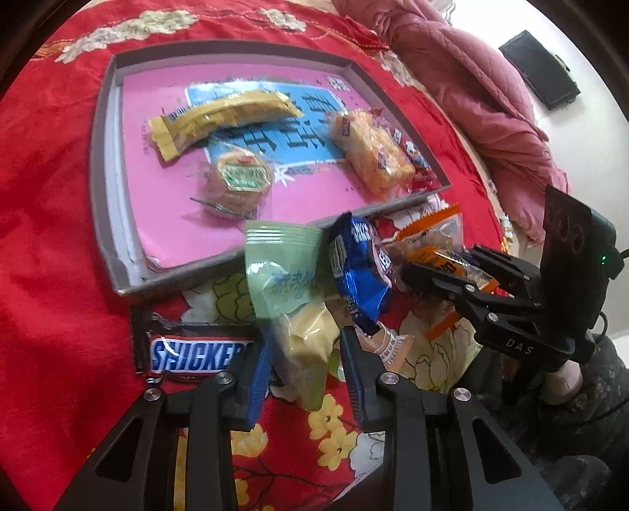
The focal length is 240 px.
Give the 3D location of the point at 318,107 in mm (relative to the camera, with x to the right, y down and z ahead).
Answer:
(9, -166, 209)

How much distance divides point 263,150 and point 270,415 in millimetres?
174

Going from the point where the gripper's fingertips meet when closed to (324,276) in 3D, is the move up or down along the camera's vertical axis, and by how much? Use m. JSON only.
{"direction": "up", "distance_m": 0.031}

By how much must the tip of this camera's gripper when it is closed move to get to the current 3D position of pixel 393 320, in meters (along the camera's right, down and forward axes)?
(0.064, 0.004, 0.044)

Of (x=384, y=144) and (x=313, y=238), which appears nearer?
(x=313, y=238)

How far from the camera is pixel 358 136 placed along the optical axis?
176mm

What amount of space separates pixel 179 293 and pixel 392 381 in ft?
0.334

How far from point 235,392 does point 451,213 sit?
165 mm

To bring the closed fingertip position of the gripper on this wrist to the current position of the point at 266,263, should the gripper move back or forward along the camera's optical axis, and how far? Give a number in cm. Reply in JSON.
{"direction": "back", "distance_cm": 3.1}

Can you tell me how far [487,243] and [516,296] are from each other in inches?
7.15

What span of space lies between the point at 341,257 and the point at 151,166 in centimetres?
13.0

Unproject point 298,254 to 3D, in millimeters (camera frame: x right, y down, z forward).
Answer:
(-5, -7, 114)

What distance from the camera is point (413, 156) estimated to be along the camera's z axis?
0.209 meters

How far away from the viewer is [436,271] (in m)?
0.145

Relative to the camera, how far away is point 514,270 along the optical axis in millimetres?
154

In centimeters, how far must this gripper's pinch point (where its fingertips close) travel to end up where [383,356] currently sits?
6.1

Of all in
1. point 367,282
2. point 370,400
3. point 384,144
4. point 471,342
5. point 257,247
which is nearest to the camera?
point 370,400

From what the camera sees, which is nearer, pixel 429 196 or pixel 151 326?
pixel 151 326

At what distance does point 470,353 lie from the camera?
0.217 m

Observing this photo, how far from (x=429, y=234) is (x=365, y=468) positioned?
0.571ft

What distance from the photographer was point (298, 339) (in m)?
0.105

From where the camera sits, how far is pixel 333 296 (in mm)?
126

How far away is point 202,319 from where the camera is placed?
115mm

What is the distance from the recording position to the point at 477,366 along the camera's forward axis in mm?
227

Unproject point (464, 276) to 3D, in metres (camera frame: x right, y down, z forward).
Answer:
(0.106, 0.005, 0.142)

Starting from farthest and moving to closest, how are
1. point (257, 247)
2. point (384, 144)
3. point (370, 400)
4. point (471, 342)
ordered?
1. point (471, 342)
2. point (384, 144)
3. point (257, 247)
4. point (370, 400)

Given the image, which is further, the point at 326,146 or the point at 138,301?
the point at 326,146
